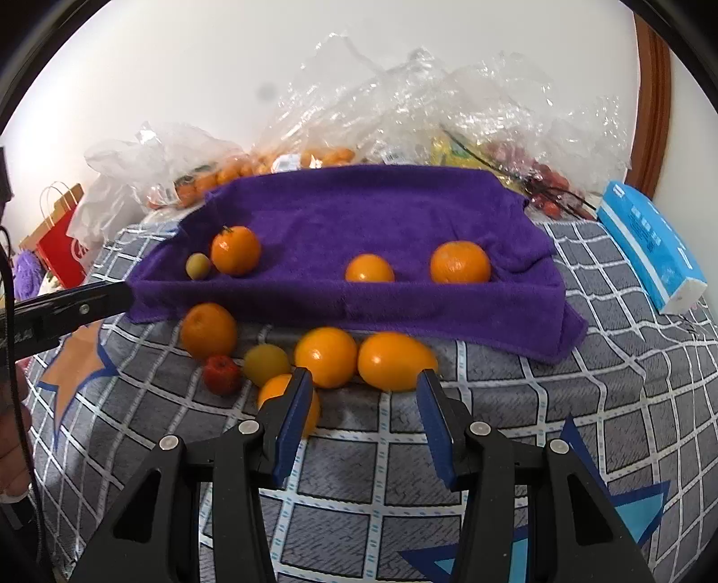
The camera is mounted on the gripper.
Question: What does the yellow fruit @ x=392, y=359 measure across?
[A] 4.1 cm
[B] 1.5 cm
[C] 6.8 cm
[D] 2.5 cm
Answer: [A] 4.1 cm

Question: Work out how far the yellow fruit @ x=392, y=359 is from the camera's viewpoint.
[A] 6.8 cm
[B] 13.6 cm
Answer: [B] 13.6 cm

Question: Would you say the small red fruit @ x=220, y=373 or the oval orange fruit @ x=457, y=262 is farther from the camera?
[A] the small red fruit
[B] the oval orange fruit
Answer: [B] the oval orange fruit

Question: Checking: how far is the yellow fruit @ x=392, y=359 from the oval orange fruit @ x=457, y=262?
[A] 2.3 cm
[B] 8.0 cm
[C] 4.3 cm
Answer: [B] 8.0 cm

